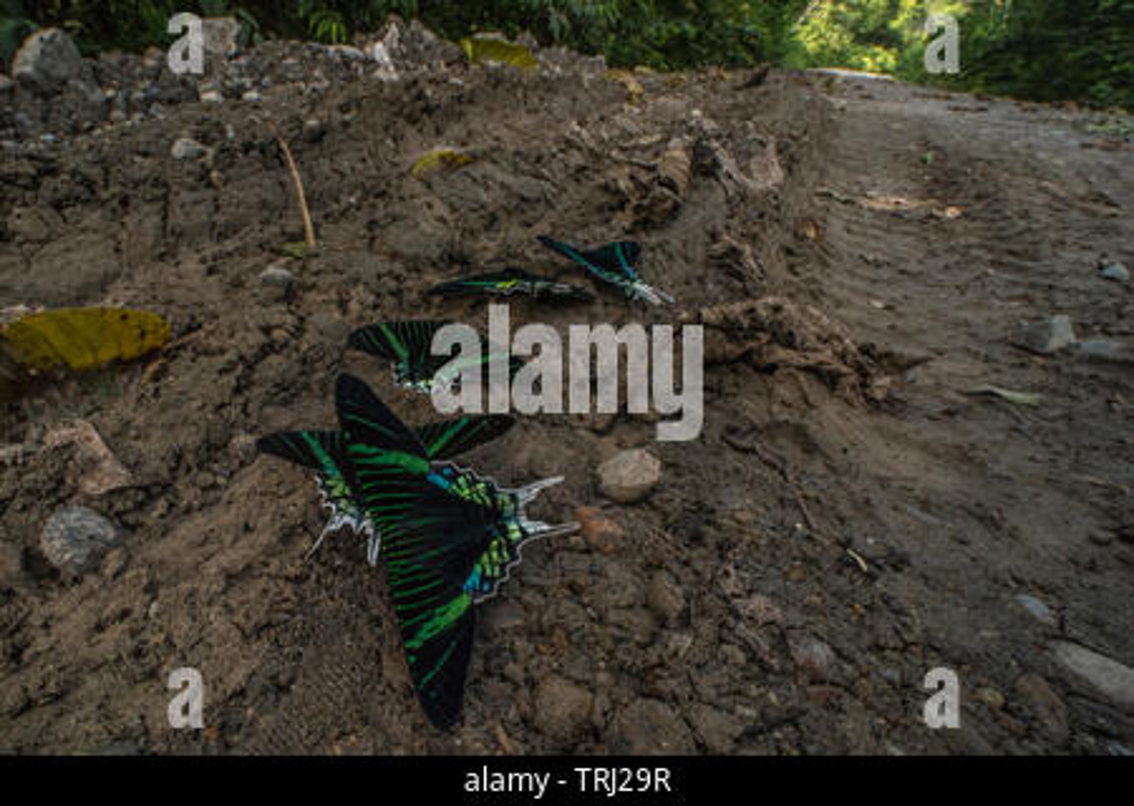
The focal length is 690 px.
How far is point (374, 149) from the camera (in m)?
0.418
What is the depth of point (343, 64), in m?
0.496
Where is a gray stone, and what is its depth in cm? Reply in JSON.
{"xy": [79, 540], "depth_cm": 20.1}
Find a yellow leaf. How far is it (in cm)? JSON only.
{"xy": [497, 51], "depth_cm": 59.3}
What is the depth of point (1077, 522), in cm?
25.0
